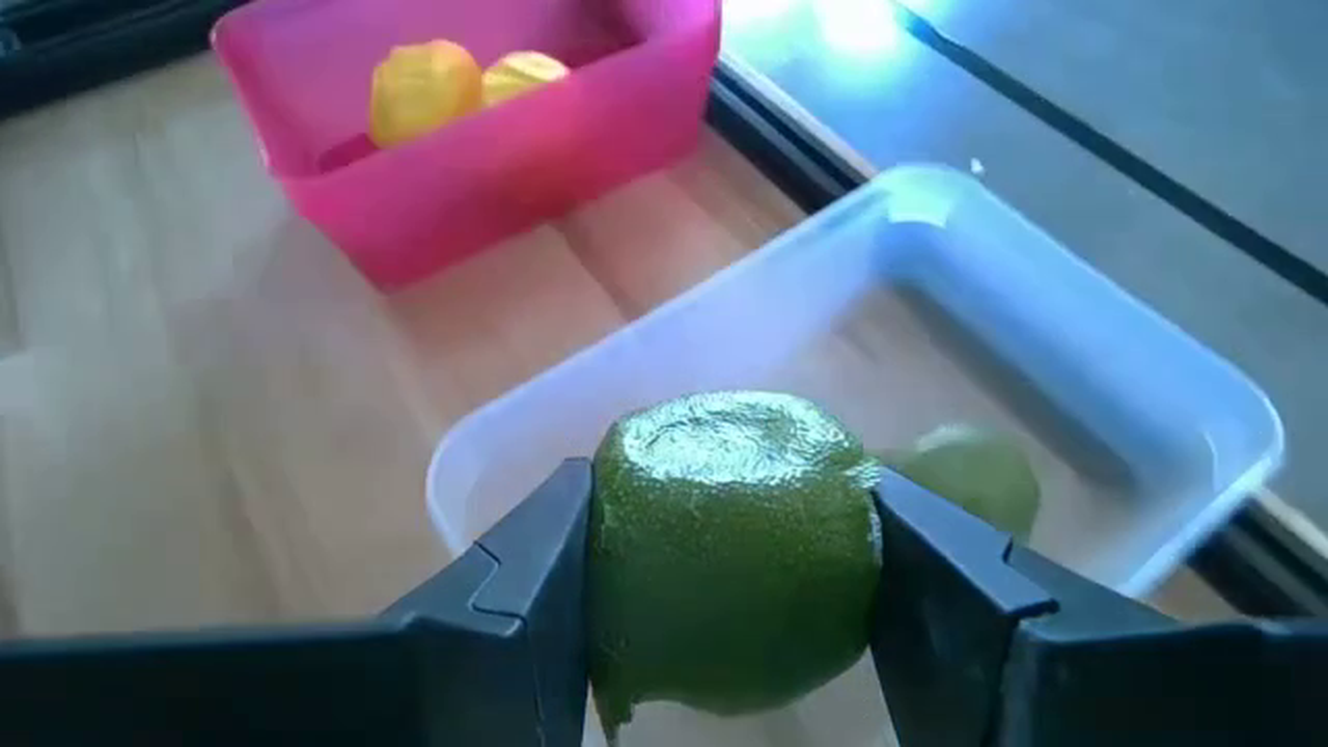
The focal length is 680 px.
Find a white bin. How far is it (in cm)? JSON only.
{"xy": [1080, 395], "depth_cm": 21.1}
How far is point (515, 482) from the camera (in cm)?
19.2
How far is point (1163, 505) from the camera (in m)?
0.189
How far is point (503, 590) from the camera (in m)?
0.064
